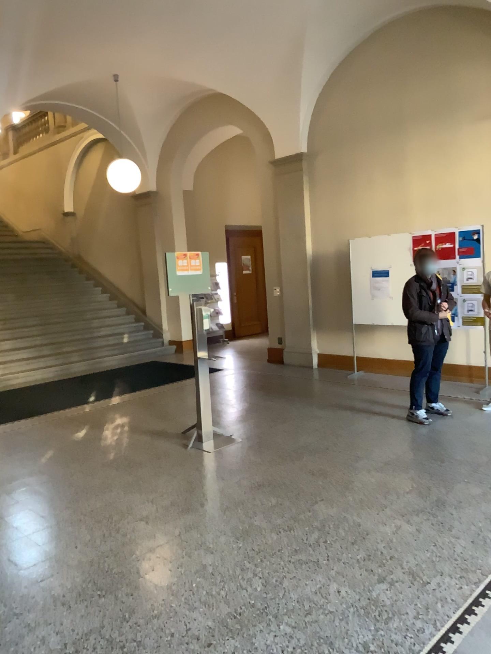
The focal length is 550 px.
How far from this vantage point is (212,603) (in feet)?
8.69

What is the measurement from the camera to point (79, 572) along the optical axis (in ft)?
9.79

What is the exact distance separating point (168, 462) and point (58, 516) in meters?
1.11

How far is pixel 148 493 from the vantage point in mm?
4000

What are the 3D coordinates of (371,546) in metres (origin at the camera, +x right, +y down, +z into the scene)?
(0.71, 1.28, 3.07)

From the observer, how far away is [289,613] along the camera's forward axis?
8.33ft

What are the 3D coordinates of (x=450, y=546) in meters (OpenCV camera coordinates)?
(1.14, 1.26, 3.02)

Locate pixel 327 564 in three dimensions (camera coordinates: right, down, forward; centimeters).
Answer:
(44, 131, 292)

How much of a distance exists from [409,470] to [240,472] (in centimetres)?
129

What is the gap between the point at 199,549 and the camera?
316cm

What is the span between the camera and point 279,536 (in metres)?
3.25

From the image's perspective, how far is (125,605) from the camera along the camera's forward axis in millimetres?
2668

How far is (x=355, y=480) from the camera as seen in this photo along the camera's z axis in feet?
13.1

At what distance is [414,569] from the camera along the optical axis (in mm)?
2818
